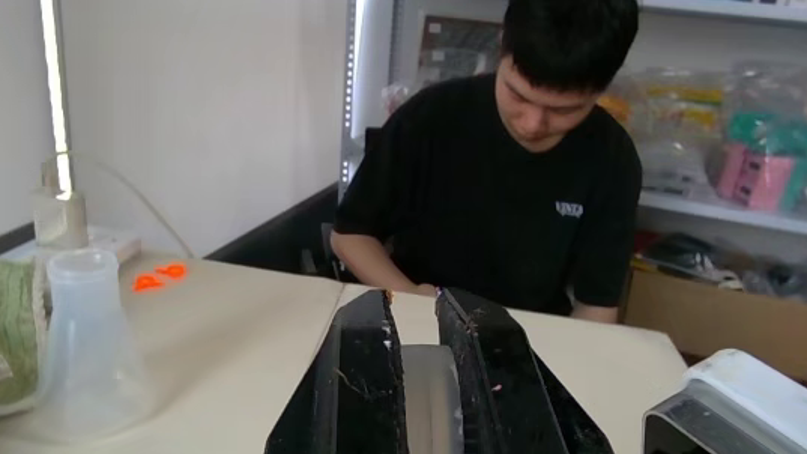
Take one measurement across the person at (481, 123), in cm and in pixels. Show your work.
True span ≈ 39.7 cm
Endpoints: (395, 110), (633, 146)
Apparent span = √((633 − 395)² + (146 − 110)²) = 241 px
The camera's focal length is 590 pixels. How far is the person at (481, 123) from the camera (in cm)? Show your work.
Distance from the camera = focal length × true span / apparent span = 590 × 39.7 / 241 = 97.2 cm
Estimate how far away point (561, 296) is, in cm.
107.0
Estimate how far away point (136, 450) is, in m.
0.437
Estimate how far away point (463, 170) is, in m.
0.976
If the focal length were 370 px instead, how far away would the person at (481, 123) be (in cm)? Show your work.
Distance from the camera = focal length × true span / apparent span = 370 × 39.7 / 241 = 61.0 cm
